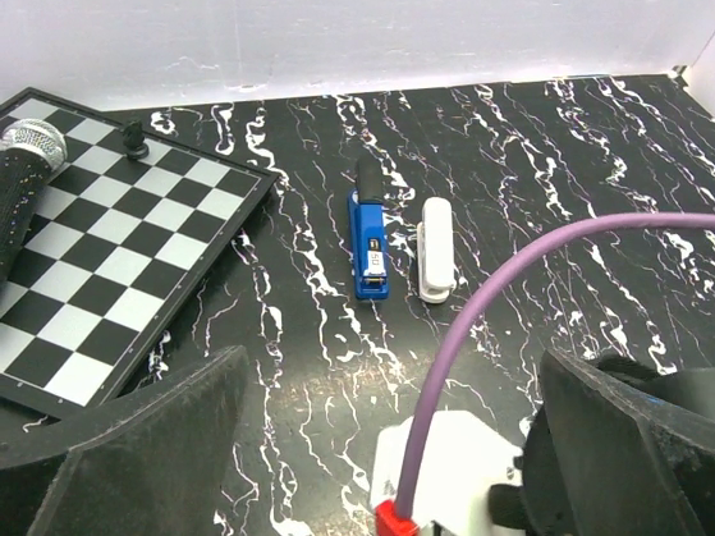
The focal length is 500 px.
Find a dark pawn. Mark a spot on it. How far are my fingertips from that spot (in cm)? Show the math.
Where the fingertips would meet: pixel (393, 360), depth ≈ 14.9 cm
Dark pawn: pixel (134, 145), depth ≈ 53.3 cm
Ahead = object depth - fingertip depth = 53.3 - 14.9 = 38.4 cm
Right of the fingertips ≈ -28.3 cm
Down from the fingertips ≈ -18.4 cm
Total distance = √(ahead² + right² + down²) = √(38.4² + (-28.3)² + (-18.4)²) = 51.1 cm
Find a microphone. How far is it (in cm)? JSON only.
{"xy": [32, 145], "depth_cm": 46.5}
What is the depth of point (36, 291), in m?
0.427
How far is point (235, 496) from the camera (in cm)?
37.6
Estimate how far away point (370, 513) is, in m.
0.384
